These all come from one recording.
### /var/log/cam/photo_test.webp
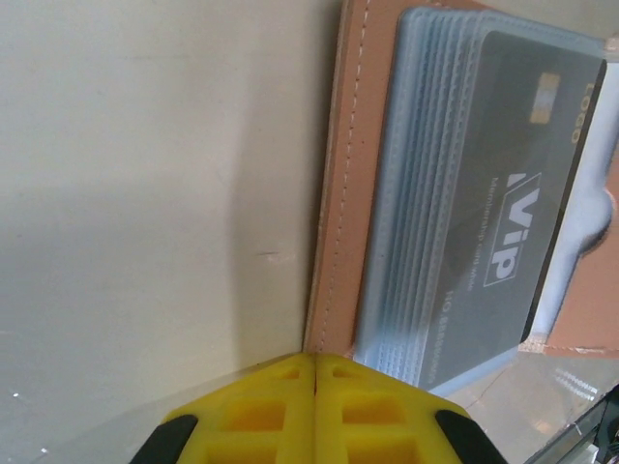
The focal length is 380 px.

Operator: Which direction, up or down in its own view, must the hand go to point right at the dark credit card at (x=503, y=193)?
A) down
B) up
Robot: B)
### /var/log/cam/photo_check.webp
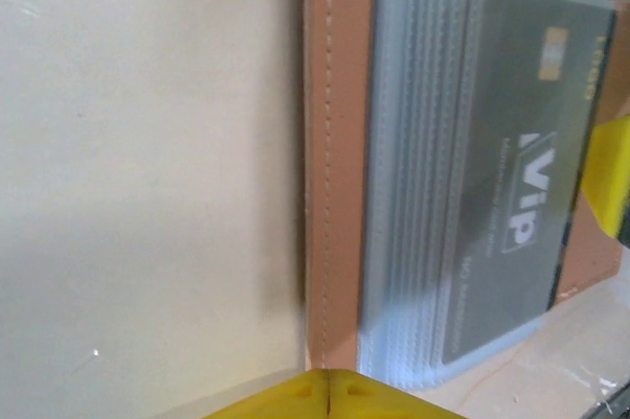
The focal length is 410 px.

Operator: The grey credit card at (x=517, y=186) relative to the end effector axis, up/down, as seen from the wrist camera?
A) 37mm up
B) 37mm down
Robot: A)
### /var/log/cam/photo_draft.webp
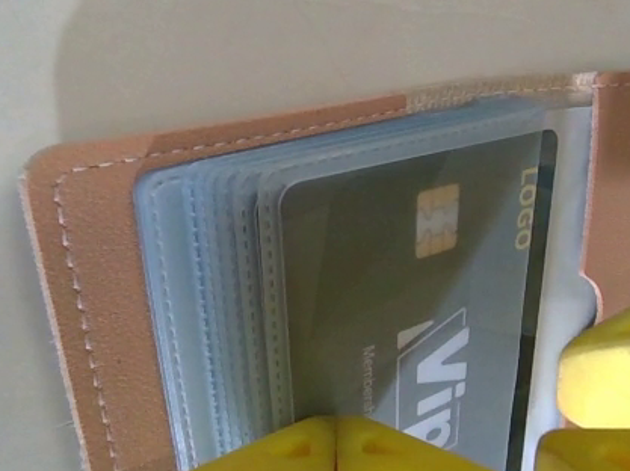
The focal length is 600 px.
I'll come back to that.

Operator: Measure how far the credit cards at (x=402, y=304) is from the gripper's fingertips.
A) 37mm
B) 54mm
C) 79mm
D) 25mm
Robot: D)
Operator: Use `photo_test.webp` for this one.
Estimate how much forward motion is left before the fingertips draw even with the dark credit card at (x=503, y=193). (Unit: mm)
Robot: 17mm
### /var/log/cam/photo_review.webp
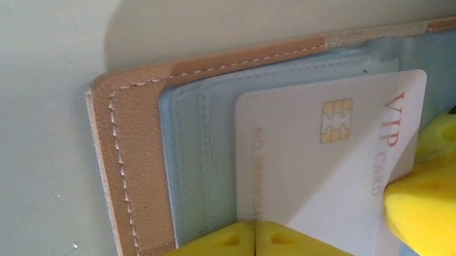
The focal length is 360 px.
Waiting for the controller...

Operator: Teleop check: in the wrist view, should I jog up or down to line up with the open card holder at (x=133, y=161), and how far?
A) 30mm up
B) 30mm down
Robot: A)
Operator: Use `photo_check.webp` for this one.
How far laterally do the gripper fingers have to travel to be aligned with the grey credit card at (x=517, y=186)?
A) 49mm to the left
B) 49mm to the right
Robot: B)
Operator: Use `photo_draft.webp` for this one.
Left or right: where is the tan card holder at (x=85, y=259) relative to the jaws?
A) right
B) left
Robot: B)
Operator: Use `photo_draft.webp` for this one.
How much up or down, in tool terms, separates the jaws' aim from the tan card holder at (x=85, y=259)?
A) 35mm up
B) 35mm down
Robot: A)
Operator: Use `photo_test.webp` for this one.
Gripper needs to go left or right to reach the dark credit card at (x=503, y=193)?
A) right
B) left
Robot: A)
